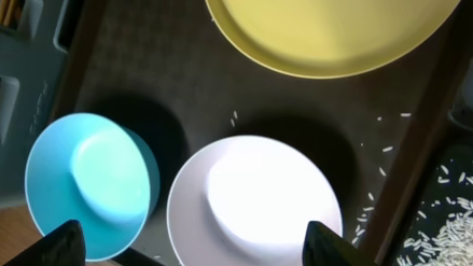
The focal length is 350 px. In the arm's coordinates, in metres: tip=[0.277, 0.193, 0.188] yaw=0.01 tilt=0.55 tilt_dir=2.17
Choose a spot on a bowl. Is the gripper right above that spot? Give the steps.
Bowl: at (251, 190)
Where the gripper would land: (267, 174)
Error right in the picture: about -0.012 m
Error up in the picture: about -0.012 m
Picture right, in the arm's axes = (cos(yaw), sin(yaw)) = (cos(0.01), sin(0.01)) = (1.000, 0.010)
Picture up, in the arm's axes = (-sin(yaw), cos(yaw)) = (-0.010, 1.000)
Move = error right * picture right + error up * picture up = -0.012 * (1.000, 0.010) + (-0.012) * (-0.010, 1.000) = (-0.012, -0.012) m
Goal = tip + move = (0.277, 0.193) + (-0.012, -0.012) = (0.265, 0.181) m
Distance to move = sqrt((-0.012)^2 + (-0.012)^2) = 0.017 m
Lined up (within 0.02 m)? 0.017 < 0.02, so yes
